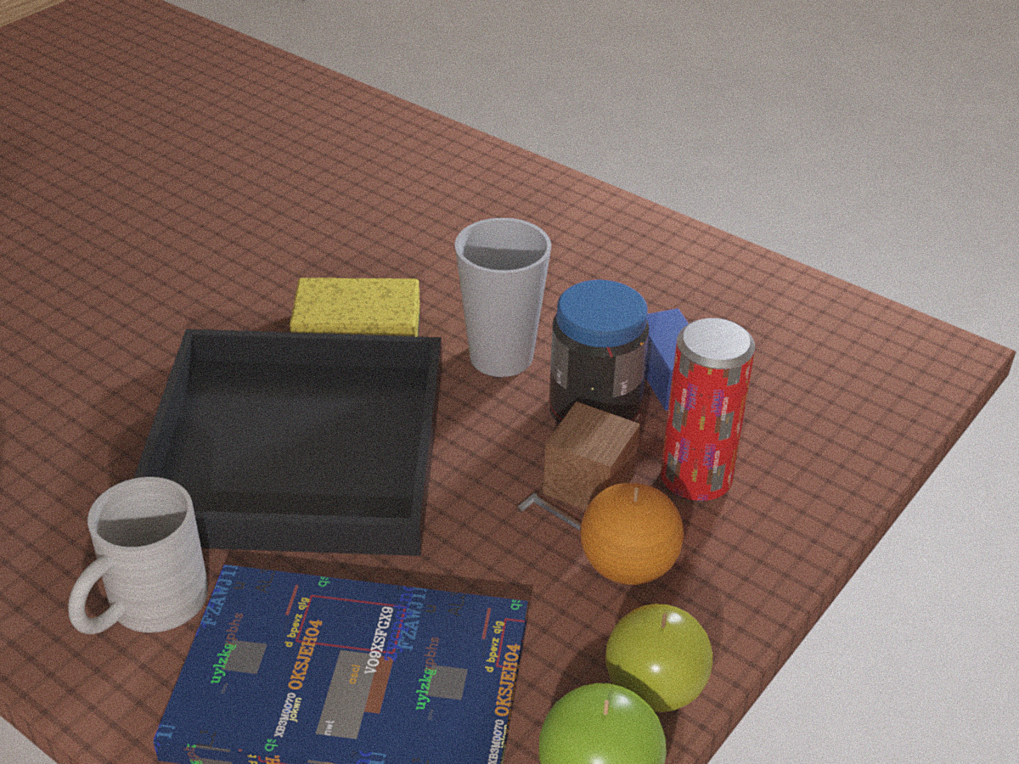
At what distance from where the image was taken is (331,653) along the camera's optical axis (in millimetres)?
852

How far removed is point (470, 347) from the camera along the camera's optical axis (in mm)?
1092

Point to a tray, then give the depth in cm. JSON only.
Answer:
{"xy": [301, 439], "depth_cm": 102.7}

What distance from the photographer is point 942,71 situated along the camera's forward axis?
2899 mm

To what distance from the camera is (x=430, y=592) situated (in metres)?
0.89

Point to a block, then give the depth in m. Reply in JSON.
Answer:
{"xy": [589, 455], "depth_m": 0.949}

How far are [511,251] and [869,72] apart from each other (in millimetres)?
2044

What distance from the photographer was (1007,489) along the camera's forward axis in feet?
6.34

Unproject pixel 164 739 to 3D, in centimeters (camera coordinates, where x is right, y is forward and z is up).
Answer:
(-20.4, 80.2, -21.2)

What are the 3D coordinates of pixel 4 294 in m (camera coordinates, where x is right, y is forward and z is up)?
(-0.434, 1.166, 0.076)

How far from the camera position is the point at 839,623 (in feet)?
5.71

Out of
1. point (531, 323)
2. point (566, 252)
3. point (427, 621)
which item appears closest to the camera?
point (427, 621)

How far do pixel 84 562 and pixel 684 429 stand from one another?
425mm

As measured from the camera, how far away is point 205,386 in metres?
1.07

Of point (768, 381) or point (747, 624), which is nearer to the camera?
point (747, 624)

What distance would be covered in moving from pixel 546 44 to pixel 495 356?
202.7cm

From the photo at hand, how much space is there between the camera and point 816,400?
1.08 metres

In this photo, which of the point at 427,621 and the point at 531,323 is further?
the point at 531,323

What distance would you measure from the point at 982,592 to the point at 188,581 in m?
1.24
